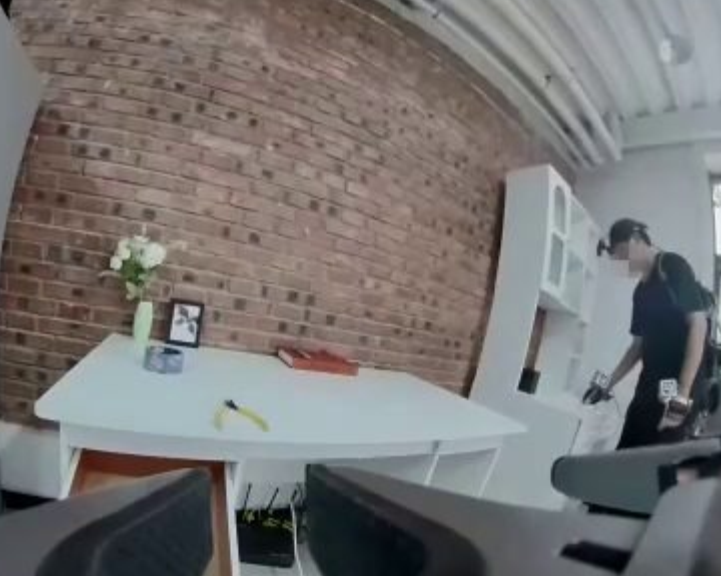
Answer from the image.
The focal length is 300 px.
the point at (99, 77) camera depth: 63.5 cm
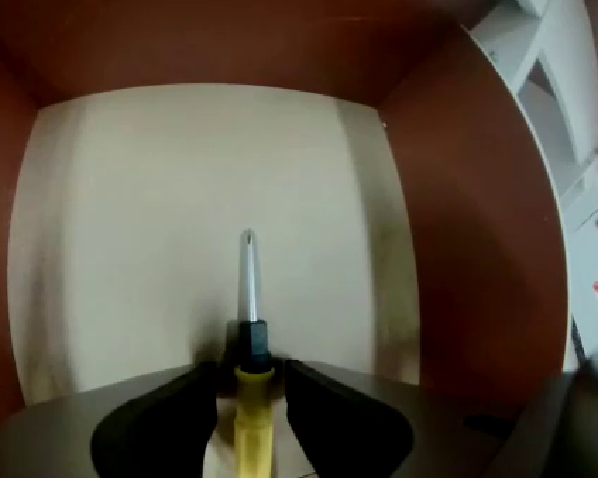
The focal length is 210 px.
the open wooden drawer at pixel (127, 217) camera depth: 8.5 cm
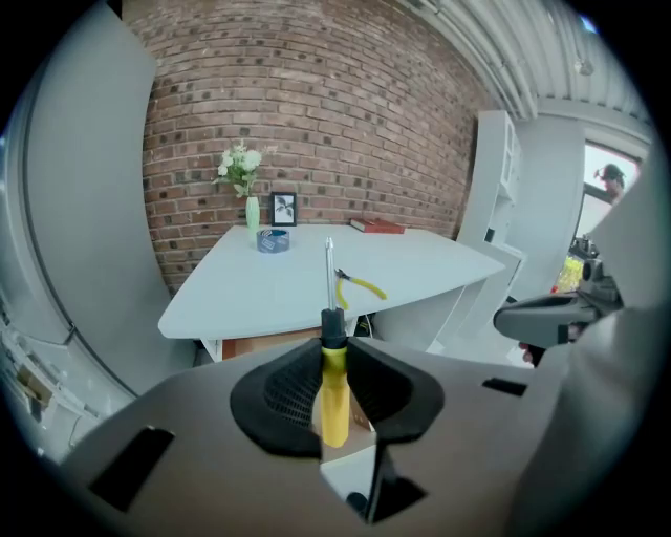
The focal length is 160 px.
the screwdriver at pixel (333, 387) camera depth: 9.5 cm
